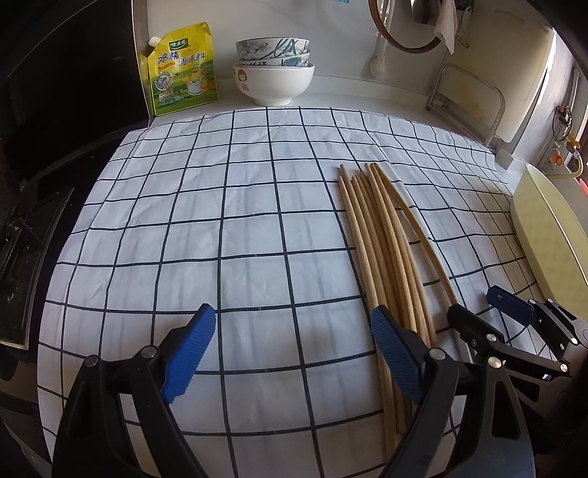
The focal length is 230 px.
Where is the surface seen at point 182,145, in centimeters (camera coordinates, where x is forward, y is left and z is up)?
(23.5, 13.8, 12.5)

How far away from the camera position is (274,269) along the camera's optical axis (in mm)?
151

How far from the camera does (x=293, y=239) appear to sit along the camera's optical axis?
0.545ft

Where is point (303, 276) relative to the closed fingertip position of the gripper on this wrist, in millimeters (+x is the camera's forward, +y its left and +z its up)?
(19, -7, 15)

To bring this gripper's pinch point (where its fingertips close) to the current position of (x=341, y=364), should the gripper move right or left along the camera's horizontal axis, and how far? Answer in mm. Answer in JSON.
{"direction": "right", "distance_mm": 29}

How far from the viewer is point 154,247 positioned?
15.3 cm

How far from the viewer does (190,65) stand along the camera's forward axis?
10.77 inches

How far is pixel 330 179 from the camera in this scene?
211 millimetres

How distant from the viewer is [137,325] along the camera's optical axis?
11.7cm

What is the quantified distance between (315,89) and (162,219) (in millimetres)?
413

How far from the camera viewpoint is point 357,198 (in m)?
0.195

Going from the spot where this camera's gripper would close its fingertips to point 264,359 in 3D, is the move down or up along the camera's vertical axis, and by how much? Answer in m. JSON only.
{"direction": "down", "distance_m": 0.030}

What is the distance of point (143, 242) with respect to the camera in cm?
15.4

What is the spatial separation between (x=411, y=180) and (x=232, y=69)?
1.215 feet

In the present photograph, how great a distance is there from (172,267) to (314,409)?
13.2cm

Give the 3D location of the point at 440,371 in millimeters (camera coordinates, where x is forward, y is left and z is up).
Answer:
(57, -51, -43)

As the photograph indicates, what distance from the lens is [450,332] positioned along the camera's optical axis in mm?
126

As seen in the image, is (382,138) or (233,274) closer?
(233,274)

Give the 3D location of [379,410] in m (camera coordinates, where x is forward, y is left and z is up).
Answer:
(0.099, -0.051, -0.097)

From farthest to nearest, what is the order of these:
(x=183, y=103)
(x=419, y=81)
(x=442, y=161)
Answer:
(x=419, y=81) → (x=183, y=103) → (x=442, y=161)

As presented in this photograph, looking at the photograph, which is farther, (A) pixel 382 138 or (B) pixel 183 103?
(B) pixel 183 103

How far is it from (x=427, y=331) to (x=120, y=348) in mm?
206

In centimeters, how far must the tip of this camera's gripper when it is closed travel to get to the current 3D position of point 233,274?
4.6

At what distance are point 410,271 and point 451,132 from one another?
0.349m

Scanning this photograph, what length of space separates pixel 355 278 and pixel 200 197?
5.82 inches

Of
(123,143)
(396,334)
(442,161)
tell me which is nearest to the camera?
(396,334)

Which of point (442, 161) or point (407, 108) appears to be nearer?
point (442, 161)
